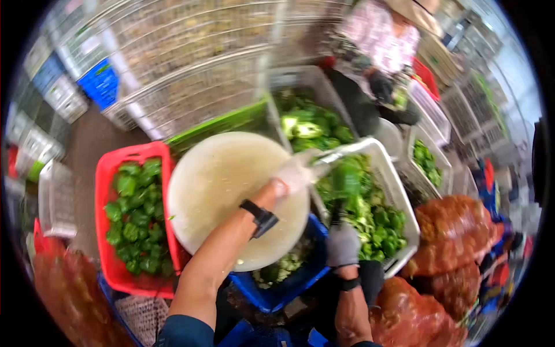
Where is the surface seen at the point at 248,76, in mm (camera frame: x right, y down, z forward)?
(-96, -303, 570)

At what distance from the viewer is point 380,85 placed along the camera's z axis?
521 millimetres

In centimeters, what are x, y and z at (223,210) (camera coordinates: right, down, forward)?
(-16.9, 15.4, 54.4)

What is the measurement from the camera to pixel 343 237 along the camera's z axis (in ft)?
1.313

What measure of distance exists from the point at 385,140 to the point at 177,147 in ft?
3.631

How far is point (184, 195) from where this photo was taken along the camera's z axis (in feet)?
1.703

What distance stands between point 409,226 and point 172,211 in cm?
97.8

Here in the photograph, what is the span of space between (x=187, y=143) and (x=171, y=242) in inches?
16.80

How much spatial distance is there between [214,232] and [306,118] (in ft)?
1.905

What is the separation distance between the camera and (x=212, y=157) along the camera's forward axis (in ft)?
1.880

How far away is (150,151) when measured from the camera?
0.564m

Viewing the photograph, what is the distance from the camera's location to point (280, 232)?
53.4 cm

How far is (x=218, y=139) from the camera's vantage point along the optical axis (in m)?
0.610

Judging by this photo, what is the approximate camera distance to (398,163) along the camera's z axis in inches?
33.33

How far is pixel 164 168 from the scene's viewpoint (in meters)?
0.556

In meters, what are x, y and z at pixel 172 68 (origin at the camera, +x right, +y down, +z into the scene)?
(-0.281, -0.256, 0.370)

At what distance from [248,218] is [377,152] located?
2.197 ft
